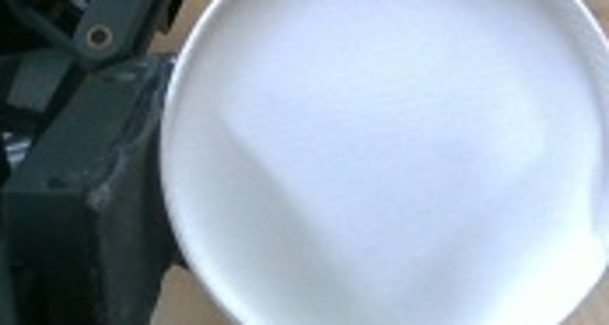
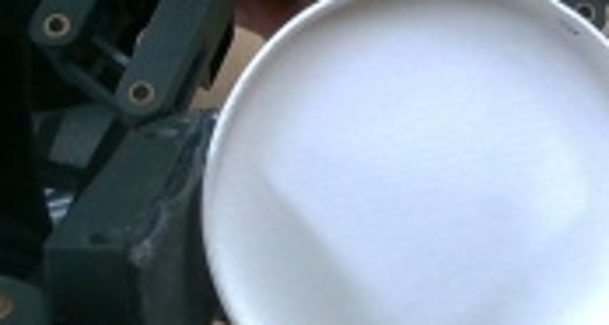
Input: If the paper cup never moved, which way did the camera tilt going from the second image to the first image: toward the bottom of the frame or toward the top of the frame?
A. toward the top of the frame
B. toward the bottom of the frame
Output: B
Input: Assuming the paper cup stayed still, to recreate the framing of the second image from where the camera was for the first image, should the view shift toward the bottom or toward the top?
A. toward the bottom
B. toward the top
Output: B
